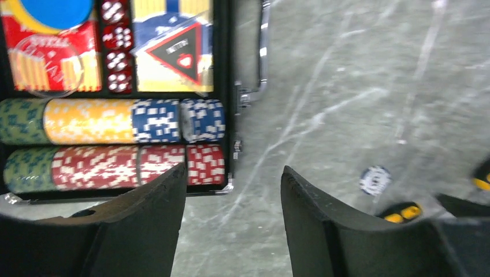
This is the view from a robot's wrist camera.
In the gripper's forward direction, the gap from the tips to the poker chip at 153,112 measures 7.1 centimeters.
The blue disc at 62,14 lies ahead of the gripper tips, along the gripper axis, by 11.2 centimeters.
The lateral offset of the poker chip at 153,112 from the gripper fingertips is 7.2 centimeters left.
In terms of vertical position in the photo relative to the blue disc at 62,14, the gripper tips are further down.
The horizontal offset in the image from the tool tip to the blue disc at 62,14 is 13.5 centimeters left.
